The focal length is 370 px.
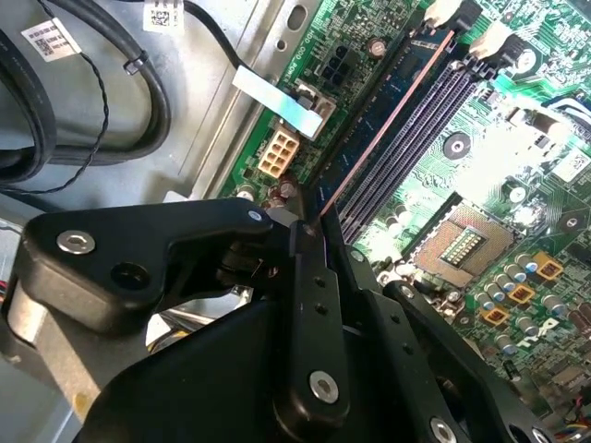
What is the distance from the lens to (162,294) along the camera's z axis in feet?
0.229

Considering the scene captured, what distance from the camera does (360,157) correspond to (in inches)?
5.15

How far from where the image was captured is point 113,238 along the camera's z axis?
0.244 feet

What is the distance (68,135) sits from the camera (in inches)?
6.59

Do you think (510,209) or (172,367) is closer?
(172,367)

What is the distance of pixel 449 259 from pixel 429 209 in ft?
0.108

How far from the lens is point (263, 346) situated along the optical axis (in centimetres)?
7.5

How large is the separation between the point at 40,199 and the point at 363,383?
0.183 meters

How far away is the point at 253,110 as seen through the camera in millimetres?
158

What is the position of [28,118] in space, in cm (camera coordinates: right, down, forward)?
(-9.7, -3.7, 13.2)

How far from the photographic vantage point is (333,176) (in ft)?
0.469

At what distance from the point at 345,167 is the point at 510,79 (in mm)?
77

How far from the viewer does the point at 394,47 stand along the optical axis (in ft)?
0.447

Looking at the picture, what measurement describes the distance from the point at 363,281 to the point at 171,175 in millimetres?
113

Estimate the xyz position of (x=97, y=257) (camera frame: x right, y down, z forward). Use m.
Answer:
(-0.037, 0.007, 0.068)

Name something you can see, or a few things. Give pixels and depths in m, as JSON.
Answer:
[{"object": "ram", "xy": [378, 121], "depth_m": 0.128}]

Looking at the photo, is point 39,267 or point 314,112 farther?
point 314,112

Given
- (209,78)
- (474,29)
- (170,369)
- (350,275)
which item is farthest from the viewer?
(209,78)
